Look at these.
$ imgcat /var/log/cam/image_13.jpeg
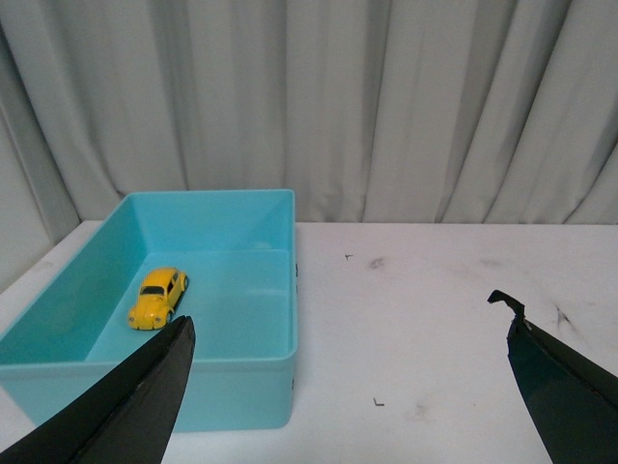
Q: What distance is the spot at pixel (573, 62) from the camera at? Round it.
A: The spot at pixel (573, 62) sits about 53 centimetres away.
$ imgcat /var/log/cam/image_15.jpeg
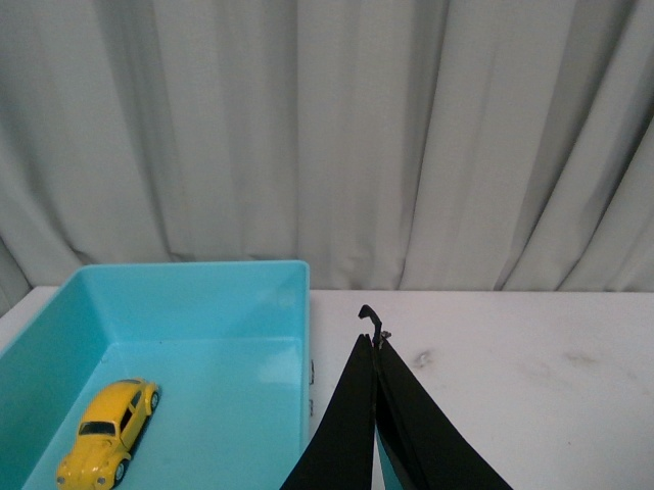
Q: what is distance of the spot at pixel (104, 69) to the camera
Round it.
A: The depth is 38 centimetres.
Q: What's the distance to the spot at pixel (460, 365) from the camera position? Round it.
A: Approximately 45 centimetres.
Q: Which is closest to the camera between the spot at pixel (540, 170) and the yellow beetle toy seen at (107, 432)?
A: Should be the yellow beetle toy seen at (107, 432).
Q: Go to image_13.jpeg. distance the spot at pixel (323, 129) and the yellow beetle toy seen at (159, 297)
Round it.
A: 33 centimetres
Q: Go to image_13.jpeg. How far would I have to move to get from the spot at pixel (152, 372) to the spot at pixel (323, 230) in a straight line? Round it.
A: Estimated: 60 centimetres.
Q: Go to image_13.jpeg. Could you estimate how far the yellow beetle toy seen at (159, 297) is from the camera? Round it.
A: About 45 centimetres from the camera.
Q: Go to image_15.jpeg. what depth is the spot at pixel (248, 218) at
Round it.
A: I'd say 49 centimetres.
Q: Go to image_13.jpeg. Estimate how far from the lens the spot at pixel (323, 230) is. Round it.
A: Maybe 67 centimetres.
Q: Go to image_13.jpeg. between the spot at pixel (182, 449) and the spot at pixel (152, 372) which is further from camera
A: The farther one is the spot at pixel (182, 449).
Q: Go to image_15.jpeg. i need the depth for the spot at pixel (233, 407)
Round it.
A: Somewhere near 39 centimetres.
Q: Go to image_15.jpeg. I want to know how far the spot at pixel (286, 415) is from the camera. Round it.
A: I'd estimate 38 centimetres.
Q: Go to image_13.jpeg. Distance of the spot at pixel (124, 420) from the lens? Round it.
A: The camera is 7 centimetres from the spot at pixel (124, 420).
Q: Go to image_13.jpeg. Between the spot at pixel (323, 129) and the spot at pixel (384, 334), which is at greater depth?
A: The spot at pixel (323, 129) is farther.
